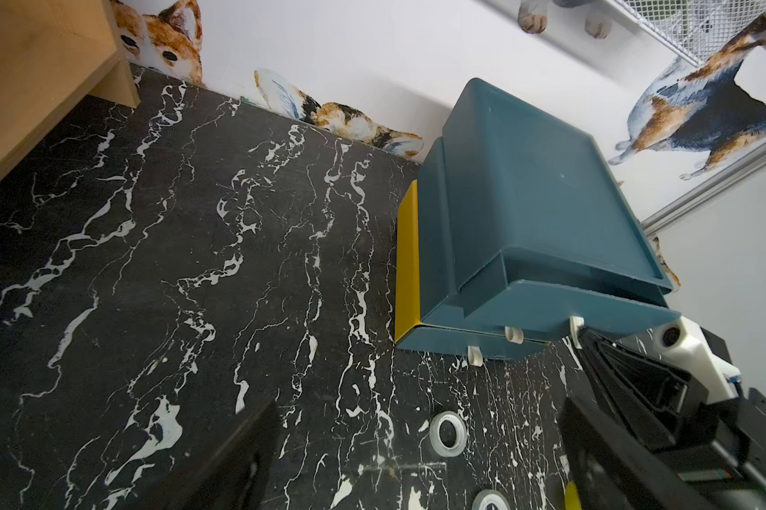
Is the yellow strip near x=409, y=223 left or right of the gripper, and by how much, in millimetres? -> 17 millimetres to the left.
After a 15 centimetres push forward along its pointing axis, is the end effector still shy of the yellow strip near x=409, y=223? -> Yes.
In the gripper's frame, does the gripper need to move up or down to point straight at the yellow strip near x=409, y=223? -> Down.
